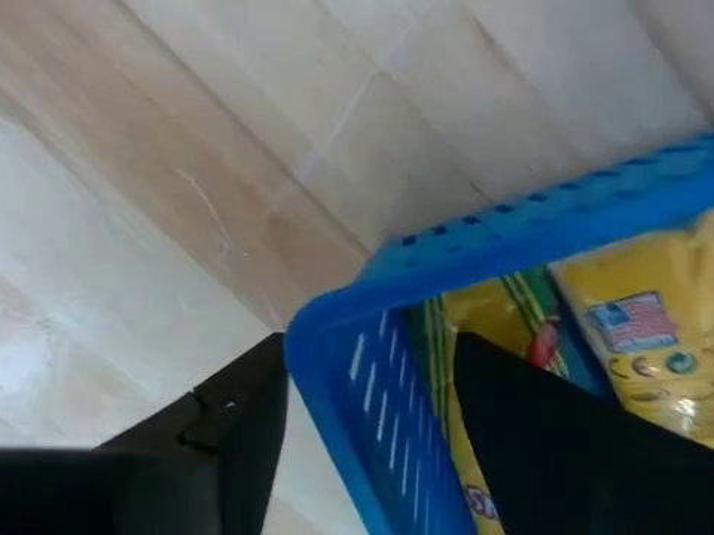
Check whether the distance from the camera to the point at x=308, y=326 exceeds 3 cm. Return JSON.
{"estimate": true}
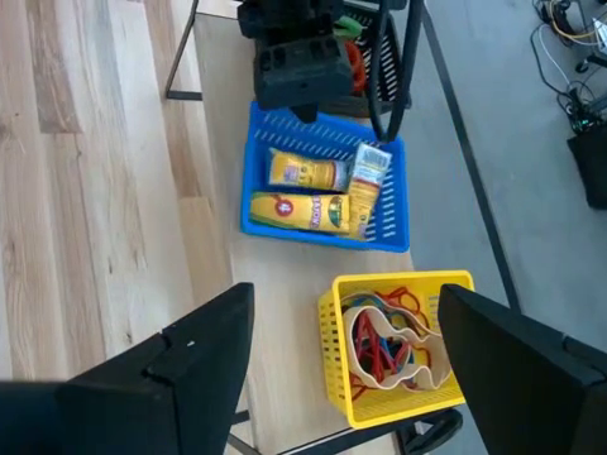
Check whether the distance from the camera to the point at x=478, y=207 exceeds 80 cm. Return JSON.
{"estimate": true}
